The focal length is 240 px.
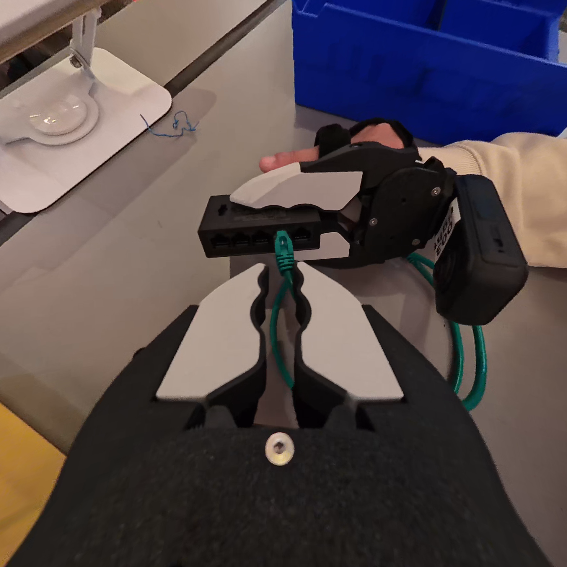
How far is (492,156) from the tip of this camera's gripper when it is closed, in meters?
0.226

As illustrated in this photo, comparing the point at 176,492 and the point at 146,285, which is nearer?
the point at 176,492

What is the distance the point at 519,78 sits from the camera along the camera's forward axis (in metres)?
0.211

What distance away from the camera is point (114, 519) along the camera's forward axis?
0.040m

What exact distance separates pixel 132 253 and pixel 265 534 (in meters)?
0.269

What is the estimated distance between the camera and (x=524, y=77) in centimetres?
20.9

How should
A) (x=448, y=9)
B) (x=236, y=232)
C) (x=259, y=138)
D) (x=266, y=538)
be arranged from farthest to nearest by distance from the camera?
(x=448, y=9) → (x=259, y=138) → (x=236, y=232) → (x=266, y=538)

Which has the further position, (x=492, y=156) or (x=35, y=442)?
(x=492, y=156)

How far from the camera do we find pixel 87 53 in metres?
0.273

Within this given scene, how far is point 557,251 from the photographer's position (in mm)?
231

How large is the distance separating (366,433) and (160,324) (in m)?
0.223

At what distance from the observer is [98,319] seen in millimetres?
227

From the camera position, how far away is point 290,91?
318 millimetres

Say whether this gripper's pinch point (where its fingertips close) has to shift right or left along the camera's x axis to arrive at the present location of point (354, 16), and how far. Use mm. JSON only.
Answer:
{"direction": "right", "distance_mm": 64}

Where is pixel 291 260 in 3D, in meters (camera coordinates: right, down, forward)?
(0.005, -0.014, 0.146)

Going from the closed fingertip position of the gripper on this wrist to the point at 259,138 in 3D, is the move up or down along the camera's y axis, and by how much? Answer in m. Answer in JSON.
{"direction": "up", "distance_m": 0.170}

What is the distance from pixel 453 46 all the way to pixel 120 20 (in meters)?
0.448

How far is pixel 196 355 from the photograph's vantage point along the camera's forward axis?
2.89 inches

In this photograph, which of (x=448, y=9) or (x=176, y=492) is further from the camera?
(x=448, y=9)

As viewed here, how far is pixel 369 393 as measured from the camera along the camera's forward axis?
6.3 centimetres

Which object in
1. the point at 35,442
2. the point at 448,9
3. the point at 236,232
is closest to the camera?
the point at 236,232

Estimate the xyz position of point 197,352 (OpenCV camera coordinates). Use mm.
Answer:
(-27, 22, 75)

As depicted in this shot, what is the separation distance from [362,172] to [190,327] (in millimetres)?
139

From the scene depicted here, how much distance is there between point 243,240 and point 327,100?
242 millimetres

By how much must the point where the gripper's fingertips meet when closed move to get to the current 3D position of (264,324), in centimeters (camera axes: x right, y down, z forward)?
(-1.7, 4.9, 8.8)

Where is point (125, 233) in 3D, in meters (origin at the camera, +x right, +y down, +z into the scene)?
(-0.168, -0.054, 0.254)

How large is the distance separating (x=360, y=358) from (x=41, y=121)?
42.5 cm
